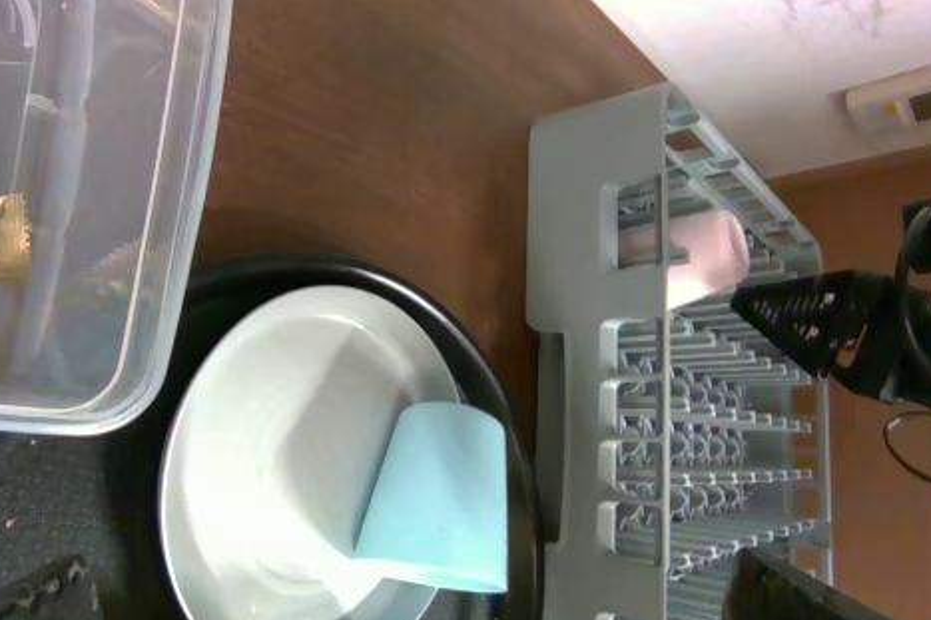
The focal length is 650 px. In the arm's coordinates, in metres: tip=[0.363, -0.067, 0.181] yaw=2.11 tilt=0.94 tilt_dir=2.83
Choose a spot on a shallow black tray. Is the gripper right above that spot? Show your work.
Shallow black tray: at (44, 497)
Spot straight below the gripper: (20, 488)
Gap right in the picture ≈ 0.008 m
Gap up in the picture ≈ -0.004 m
Picture right, in the arm's axes = (cos(yaw), sin(yaw)) = (cos(2.11), sin(2.11)) = (-0.513, 0.858)
Picture up, in the arm's axes = (-sin(yaw), cos(yaw)) = (-0.858, -0.513)
Move = gap right × picture right + gap up × picture up = 0.008 × (-0.513, 0.858) + (-0.004) × (-0.858, -0.513) = (-0.001, 0.009) m
Target = tip + move = (0.363, -0.067) + (-0.001, 0.009) = (0.362, -0.058) m
Length of the move = √((-0.001)² + 0.009²) = 0.009 m
Lined up (within 0.02 m)? 0.009 < 0.02, so yes
